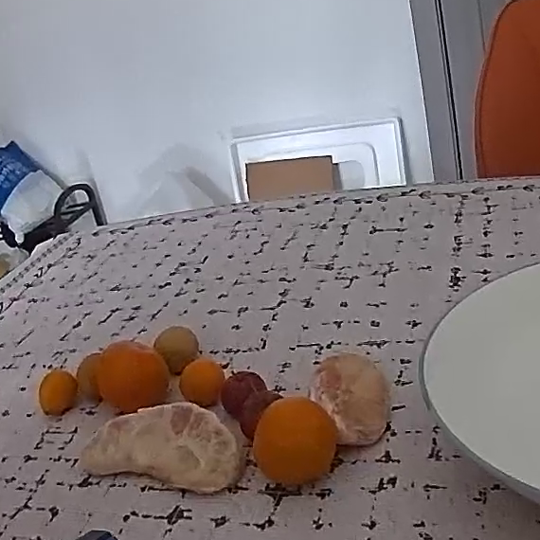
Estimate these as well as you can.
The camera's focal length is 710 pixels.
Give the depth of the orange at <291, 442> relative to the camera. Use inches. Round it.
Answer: Depth: 12 inches.
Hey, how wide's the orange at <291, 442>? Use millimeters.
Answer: I'd estimate 36 millimeters.
